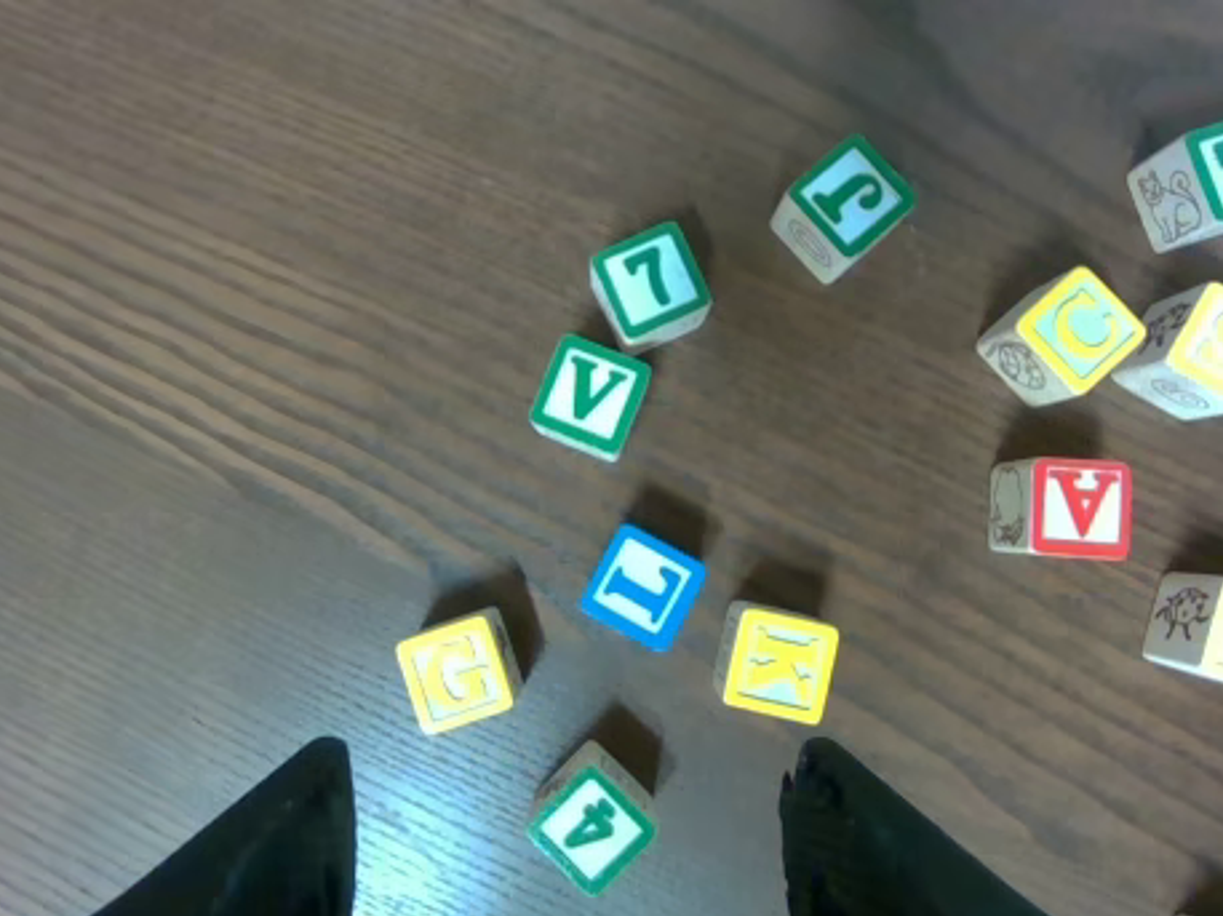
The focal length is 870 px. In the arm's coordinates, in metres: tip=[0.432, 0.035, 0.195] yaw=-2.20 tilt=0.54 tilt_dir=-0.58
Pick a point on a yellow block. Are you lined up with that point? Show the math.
Yellow block: pixel (457, 658)
Going straight down, the gripper lands at: (576, 628)
Error right in the picture ≈ -0.036 m
Error up in the picture ≈ -0.007 m
Picture right, in the arm's axes = (cos(yaw), sin(yaw)) = (cos(-2.20), sin(-2.20)) = (-0.589, -0.808)
Picture up, in the arm's axes = (-sin(yaw), cos(yaw)) = (0.808, -0.589)
Move = error right × picture right + error up × picture up = -0.036 × (-0.589, -0.808) + (-0.007) × (0.808, -0.589) = (0.016, 0.033) m
New position = tip + move = (0.432, 0.035) + (0.016, 0.033) = (0.448, 0.068) m
Distance to move = √(0.016² + 0.033²) = 0.037 m
Lined up (within 0.02 m)? 0.037 ≥ 0.02, so no
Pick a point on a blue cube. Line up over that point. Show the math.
Blue cube: pixel (647, 583)
Going straight down, the gripper lands at: (576, 628)
Error right in the picture ≈ 0.022 m
Error up in the picture ≈ 0.016 m
Picture right, in the arm's axes = (cos(yaw), sin(yaw)) = (cos(-2.20), sin(-2.20)) = (-0.589, -0.808)
Picture up, in the arm's axes = (-sin(yaw), cos(yaw)) = (0.808, -0.589)
Move = error right × picture right + error up × picture up = 0.022 × (-0.589, -0.808) + 0.016 × (0.808, -0.589) = (0.000, -0.027) m
New position = tip + move = (0.432, 0.035) + (0.000, -0.027) = (0.432, 0.008) m
Distance to move = √(0.000² + (-0.027)²) = 0.027 m
Lined up before the move (within 0.02 m)? 0.027 ≥ 0.02, so no
